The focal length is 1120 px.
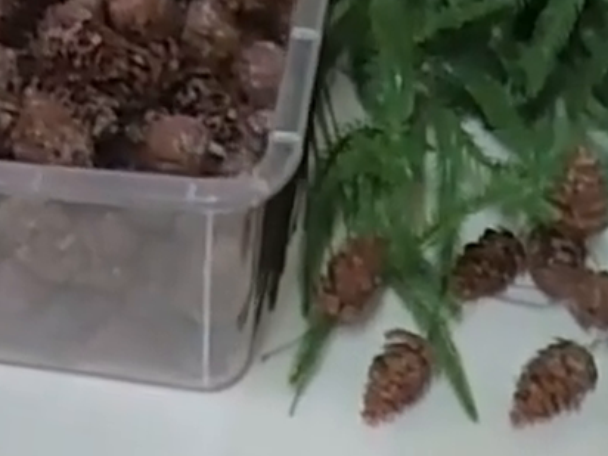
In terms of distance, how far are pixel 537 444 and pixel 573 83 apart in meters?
0.169

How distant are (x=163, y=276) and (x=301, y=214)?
10.8 cm

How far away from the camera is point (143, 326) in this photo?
1.306 ft

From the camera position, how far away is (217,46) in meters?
0.422

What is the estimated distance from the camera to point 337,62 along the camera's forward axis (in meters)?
0.541

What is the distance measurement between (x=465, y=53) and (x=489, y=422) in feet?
0.563

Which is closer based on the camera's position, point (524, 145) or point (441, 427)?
point (441, 427)

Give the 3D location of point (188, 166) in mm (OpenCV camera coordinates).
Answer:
(-40, -21, 387)

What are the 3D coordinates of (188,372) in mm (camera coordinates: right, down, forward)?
(-44, 54, 422)

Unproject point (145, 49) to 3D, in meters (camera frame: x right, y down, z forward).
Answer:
(-0.059, -0.066, 0.412)

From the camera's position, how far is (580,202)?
436 millimetres

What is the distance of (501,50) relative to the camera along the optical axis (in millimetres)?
494

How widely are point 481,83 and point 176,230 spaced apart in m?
0.186

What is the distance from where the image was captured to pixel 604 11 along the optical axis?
0.490 metres

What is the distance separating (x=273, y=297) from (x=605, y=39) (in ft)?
0.597

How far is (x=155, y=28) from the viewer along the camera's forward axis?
1.373ft

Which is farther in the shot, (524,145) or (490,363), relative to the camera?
(524,145)

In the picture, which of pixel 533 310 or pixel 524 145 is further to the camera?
pixel 524 145

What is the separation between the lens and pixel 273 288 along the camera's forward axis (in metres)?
0.464

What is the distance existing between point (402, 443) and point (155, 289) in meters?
0.109

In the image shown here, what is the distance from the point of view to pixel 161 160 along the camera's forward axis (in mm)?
387
